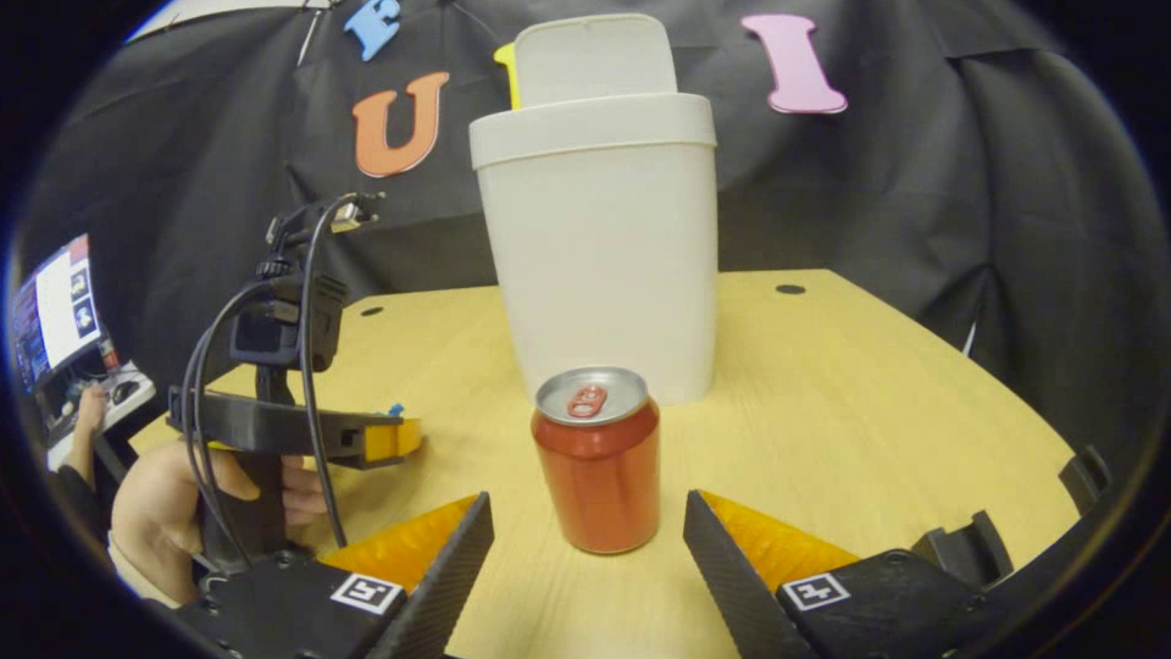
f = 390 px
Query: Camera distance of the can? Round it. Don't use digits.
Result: seventeen centimetres
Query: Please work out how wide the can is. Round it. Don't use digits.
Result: six centimetres
